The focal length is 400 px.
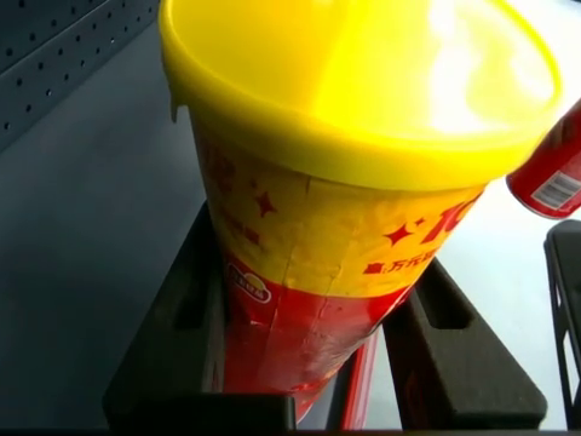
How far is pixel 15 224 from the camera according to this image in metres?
0.262

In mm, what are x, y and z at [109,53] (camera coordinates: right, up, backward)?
(-186, 169, -400)

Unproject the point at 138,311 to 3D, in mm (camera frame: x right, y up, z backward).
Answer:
(-94, -58, -239)

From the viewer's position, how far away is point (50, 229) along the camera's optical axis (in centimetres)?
26.4

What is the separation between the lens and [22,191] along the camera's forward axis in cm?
28.0

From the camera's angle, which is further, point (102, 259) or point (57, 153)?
point (57, 153)

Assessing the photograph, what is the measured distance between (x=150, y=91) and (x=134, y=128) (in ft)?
0.188

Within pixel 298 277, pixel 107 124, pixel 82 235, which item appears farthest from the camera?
pixel 107 124

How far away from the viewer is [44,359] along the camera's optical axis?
213 mm

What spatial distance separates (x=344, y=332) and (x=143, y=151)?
0.284 meters

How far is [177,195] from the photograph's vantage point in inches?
11.83

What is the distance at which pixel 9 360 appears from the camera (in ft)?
0.687

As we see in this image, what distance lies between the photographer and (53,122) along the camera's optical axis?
1.081ft

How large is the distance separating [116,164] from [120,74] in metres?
0.129

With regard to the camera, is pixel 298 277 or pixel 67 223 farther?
pixel 67 223

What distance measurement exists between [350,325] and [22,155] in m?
0.321

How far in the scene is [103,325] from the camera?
23.0 centimetres

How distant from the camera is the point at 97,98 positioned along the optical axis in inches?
14.15

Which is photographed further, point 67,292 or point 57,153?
point 57,153

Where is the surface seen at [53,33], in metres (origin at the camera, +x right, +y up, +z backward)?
(-0.198, 0.155, -0.323)

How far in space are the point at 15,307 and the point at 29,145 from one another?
0.478 ft

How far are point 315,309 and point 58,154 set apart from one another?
1.011 feet

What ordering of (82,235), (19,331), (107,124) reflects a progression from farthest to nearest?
(107,124)
(82,235)
(19,331)
